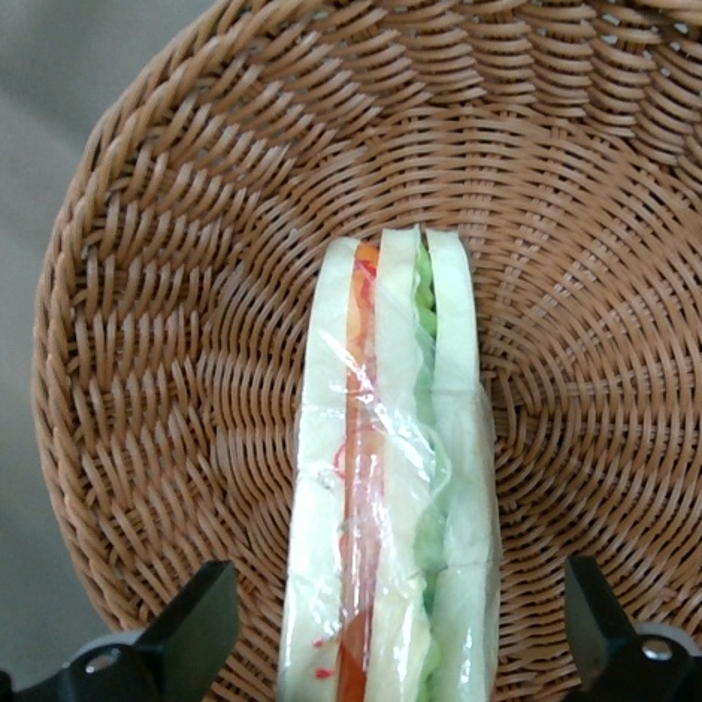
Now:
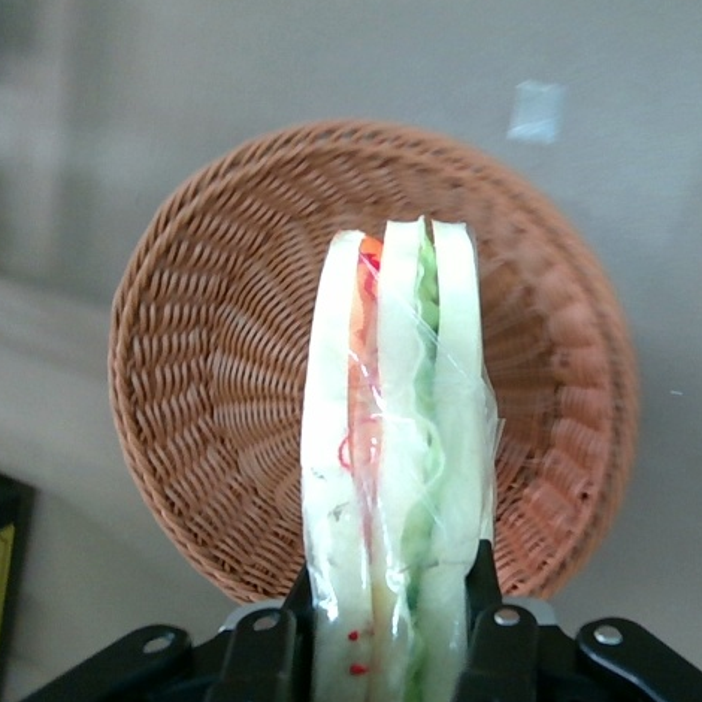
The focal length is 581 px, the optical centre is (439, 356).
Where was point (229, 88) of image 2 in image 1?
out of view
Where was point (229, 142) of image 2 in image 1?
out of view
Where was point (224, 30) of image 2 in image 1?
out of view
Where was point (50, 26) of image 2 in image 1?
out of view
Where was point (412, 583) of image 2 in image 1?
moved
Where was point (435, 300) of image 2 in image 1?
moved
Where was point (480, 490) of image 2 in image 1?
moved
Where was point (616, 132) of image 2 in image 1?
out of view
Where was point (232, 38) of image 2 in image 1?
out of view
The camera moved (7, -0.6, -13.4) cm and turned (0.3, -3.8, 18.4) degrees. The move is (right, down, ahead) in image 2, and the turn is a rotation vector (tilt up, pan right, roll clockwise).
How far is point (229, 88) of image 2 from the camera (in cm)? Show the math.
In image 1: out of view, so can't triangulate
Depth by eye: about 34.6 cm
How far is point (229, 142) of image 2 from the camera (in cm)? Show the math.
In image 1: out of view, so can't triangulate
Depth by eye: about 35.3 cm
